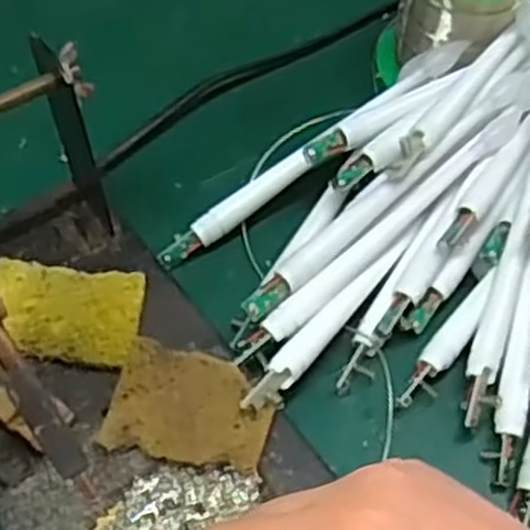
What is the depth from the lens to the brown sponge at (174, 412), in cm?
30.3
